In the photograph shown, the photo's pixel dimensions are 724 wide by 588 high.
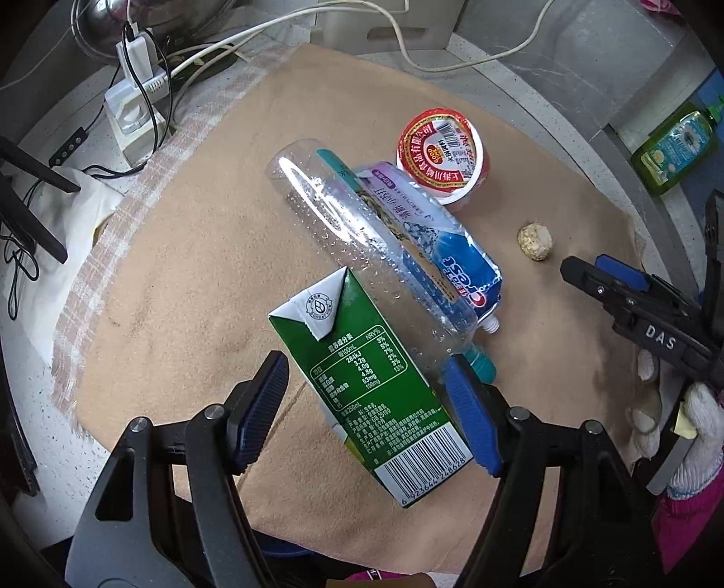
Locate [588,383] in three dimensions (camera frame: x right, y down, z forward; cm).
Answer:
(21.6, 9.0, 18.9)

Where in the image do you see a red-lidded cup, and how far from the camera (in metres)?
(441,156), 0.204 metres

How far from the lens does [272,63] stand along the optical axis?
248 millimetres

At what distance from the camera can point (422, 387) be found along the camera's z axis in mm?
110

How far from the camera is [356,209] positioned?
0.480 ft

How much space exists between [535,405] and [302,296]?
196 mm

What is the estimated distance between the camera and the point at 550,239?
0.220 meters

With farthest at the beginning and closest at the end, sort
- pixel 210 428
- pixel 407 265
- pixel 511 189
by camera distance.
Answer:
pixel 511 189, pixel 407 265, pixel 210 428

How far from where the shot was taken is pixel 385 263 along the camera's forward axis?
143 mm

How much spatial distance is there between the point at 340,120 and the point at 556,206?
0.876ft

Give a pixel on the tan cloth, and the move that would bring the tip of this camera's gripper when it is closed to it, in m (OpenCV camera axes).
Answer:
[181, 272], offset (-0.126, -0.046, 0.034)

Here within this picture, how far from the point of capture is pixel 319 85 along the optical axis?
0.814 feet

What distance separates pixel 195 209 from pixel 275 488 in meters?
0.205

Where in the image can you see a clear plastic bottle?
(362, 244)

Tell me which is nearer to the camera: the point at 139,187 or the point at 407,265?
the point at 407,265

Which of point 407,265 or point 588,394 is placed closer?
point 407,265

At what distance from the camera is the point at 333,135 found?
0.227 m

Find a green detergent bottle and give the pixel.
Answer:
(674,149)

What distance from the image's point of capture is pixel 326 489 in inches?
5.56

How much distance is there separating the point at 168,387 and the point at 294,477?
0.099m

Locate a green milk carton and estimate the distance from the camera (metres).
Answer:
(376, 394), 0.110 metres

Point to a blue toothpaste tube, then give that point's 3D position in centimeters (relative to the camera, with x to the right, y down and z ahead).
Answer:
(457, 267), at (6.5, -1.5, 18.2)

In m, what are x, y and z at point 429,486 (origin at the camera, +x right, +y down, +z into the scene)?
(0.029, 0.087, 0.097)
